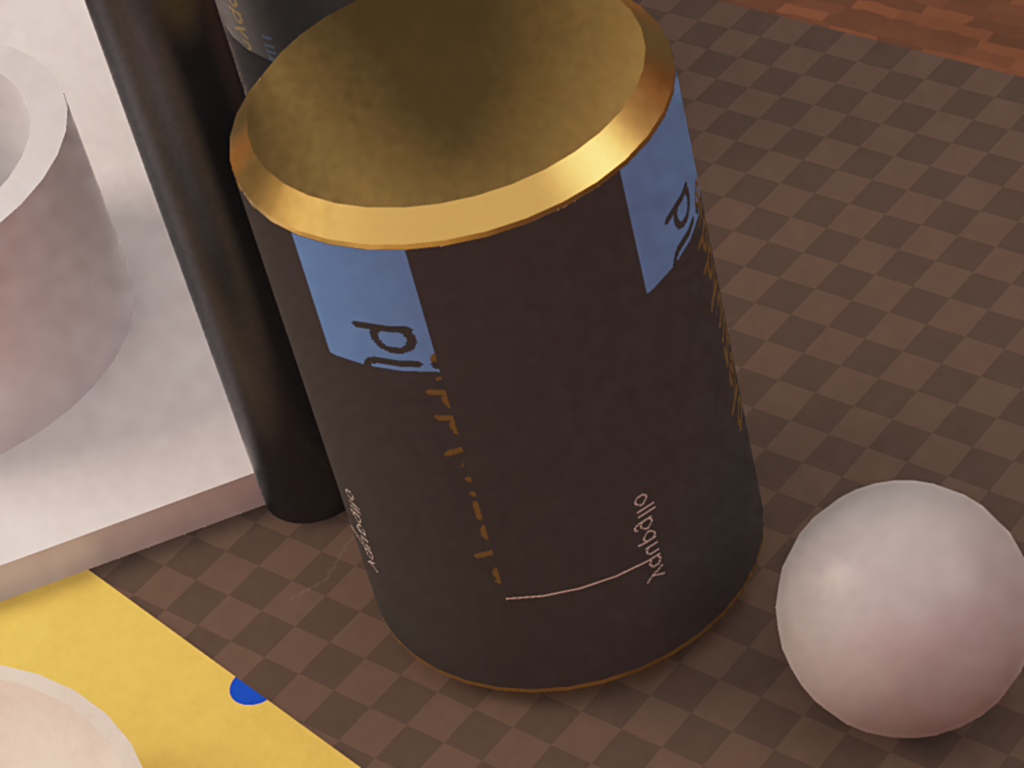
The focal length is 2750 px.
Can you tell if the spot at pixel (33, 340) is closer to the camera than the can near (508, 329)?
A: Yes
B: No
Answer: B
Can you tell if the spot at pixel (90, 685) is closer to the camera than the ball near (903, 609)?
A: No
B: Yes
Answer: A
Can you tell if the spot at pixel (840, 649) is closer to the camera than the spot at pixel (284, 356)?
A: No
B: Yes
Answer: B
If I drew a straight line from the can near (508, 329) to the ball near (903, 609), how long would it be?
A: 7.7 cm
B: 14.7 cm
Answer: A
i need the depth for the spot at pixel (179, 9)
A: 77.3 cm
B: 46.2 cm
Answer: B
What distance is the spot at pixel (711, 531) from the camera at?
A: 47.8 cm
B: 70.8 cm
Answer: A
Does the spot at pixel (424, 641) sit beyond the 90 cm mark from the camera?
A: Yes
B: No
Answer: B
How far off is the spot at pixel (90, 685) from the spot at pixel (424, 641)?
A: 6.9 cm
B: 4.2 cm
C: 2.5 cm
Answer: A
